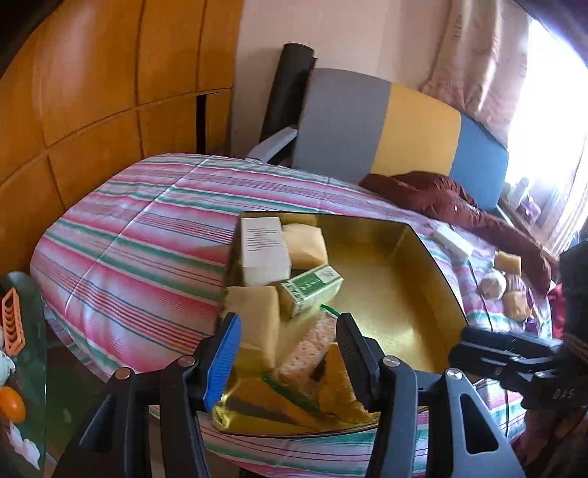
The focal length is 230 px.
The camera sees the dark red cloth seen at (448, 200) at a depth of 43.1 centimetres.
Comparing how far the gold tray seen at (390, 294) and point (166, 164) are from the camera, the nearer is the gold tray seen at (390, 294).
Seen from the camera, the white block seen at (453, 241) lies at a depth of 38.5 centimetres.
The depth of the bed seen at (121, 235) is 31.6 centimetres.
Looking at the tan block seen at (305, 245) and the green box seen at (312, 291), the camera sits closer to the green box.
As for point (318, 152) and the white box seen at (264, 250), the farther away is point (318, 152).
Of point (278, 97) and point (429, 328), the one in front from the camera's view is point (429, 328).
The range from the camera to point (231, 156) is 140.6 centimetres.
